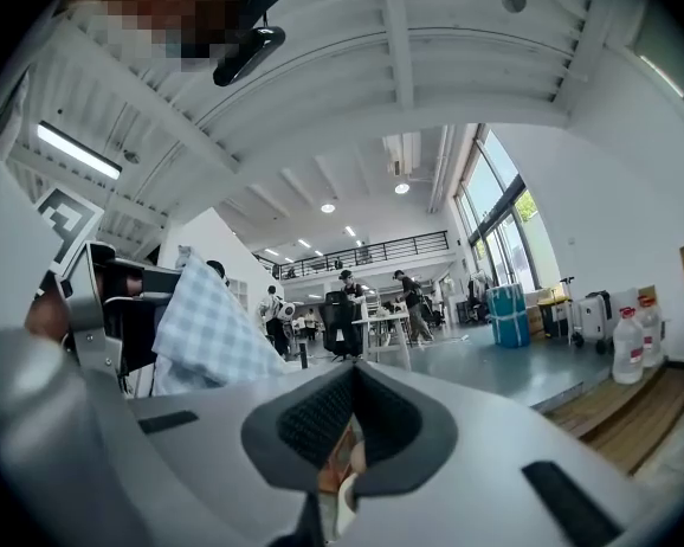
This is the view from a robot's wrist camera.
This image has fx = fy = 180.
Of the pair the spot at pixel x=479, y=296 and the spot at pixel x=518, y=238, the one farther out is the spot at pixel x=479, y=296.
distance from the spot at pixel x=270, y=152 to the spot at pixel x=479, y=296 is roughly 5.72 meters
Measured from the camera, the farther of the spot at pixel x=412, y=162 and the spot at pixel x=336, y=303 is the spot at pixel x=412, y=162.
The range offset of the spot at pixel x=399, y=188 beyond the spot at pixel x=270, y=152 is 4.28 meters.
A straight line from the spot at pixel x=336, y=303 to the spot at pixel x=428, y=226 would be 5.90 meters long.
